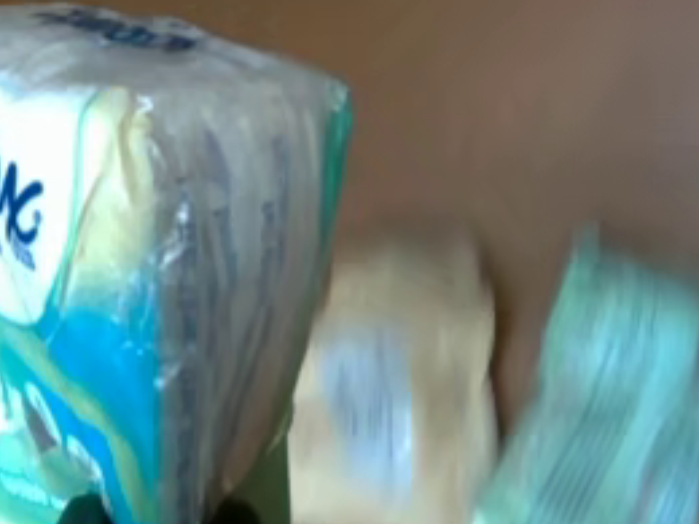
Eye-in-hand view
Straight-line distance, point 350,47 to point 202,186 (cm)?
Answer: 34.8
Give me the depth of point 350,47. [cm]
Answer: 41.1
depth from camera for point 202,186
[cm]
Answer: 7.6
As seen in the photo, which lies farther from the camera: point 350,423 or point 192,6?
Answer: point 192,6
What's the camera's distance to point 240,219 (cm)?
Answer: 8.2
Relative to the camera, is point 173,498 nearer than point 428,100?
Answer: yes
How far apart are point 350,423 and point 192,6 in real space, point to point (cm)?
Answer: 22.7
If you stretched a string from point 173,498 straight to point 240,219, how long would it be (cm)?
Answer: 2.7
